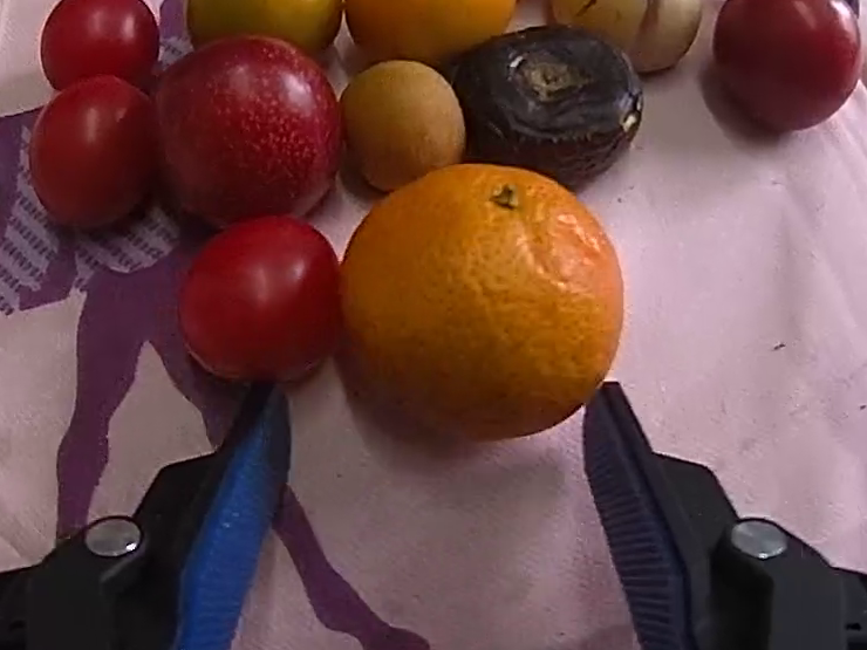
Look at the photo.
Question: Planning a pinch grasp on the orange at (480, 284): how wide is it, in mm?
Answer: approximately 43 millimetres

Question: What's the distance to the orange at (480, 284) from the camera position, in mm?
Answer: approximately 100 millimetres

